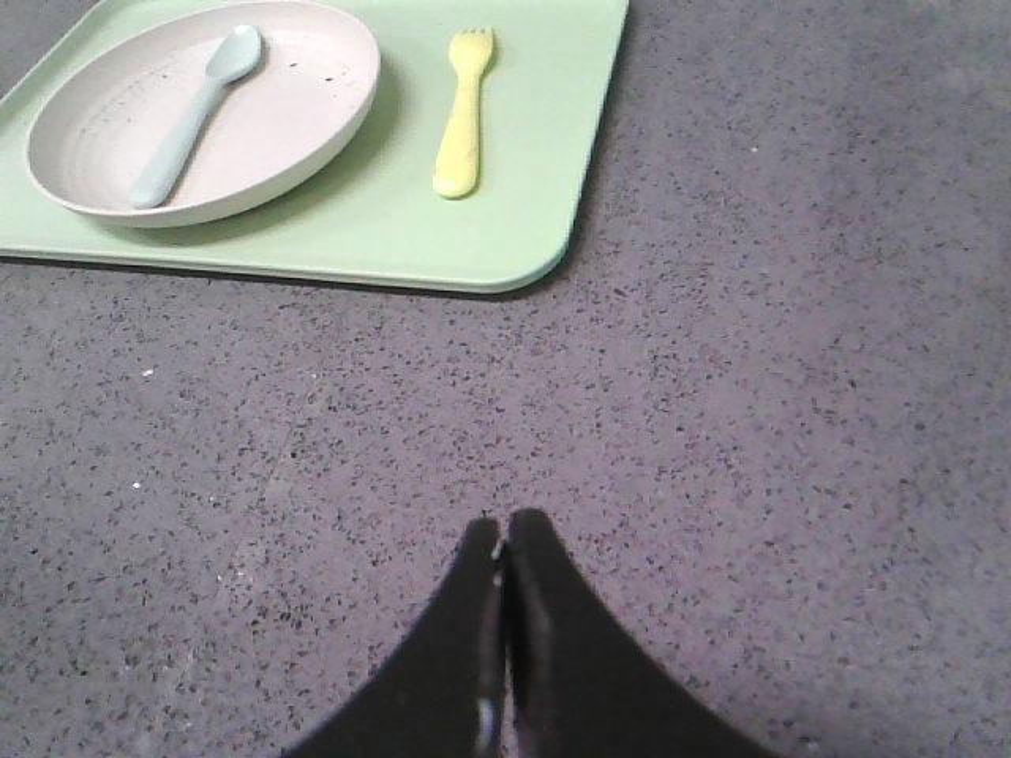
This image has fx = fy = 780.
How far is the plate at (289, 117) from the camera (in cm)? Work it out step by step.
Physical size ~ 19.2 cm
Edges: (35, 182), (379, 50)
Apparent size = sqrt((379 - 35)**2 + (182 - 50)**2) = 368 px
Depth = focal length * physical size / apparent size = 780 * 19.2 / 368 = 40.7 cm
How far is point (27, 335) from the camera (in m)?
0.369
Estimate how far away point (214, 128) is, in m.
0.443
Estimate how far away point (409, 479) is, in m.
0.294
